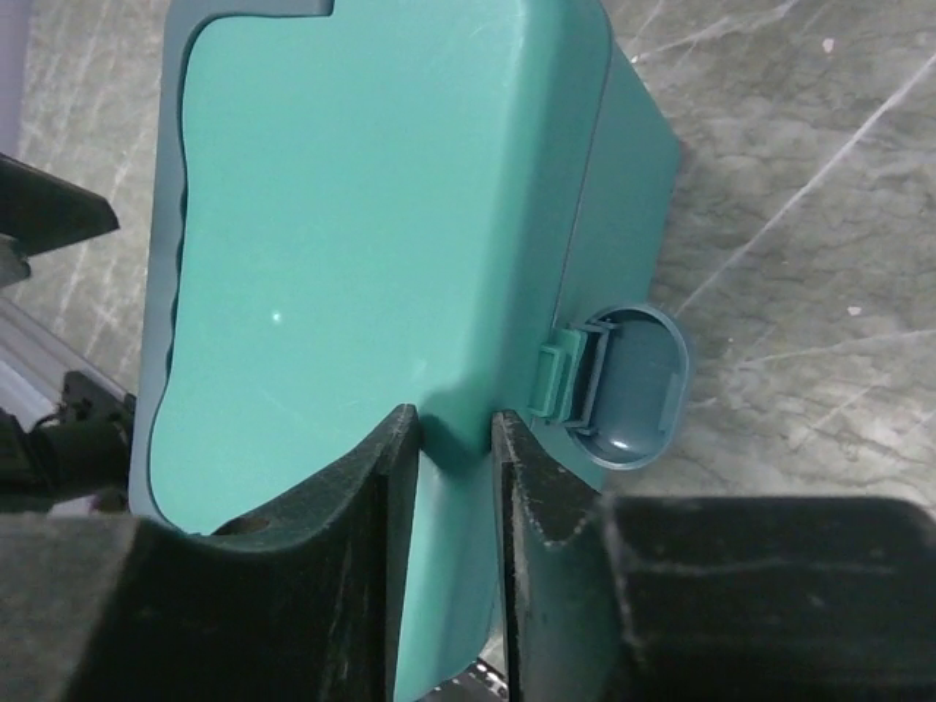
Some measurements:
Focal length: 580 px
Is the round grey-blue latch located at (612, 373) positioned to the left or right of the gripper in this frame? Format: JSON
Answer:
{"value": "right"}
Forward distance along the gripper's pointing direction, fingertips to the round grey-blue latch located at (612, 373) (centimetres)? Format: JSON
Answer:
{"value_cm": 2.1}
